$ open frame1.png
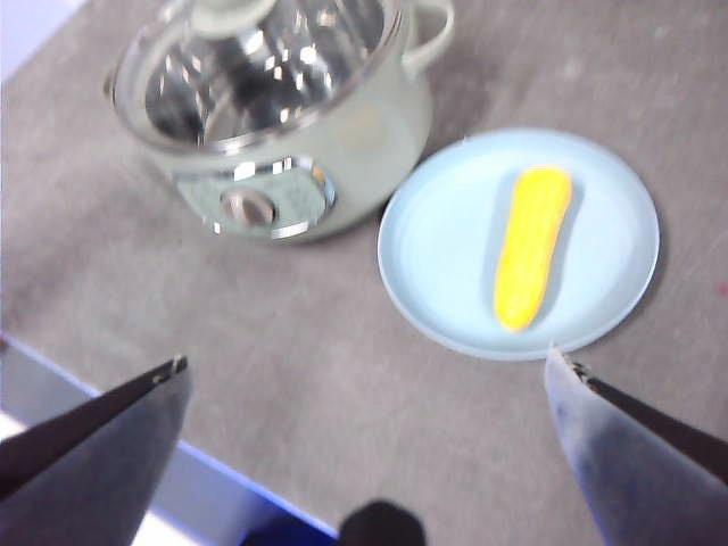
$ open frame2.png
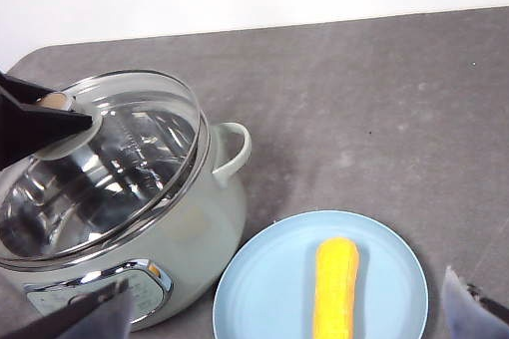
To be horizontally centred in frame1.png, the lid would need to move right.
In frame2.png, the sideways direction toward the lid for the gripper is left.
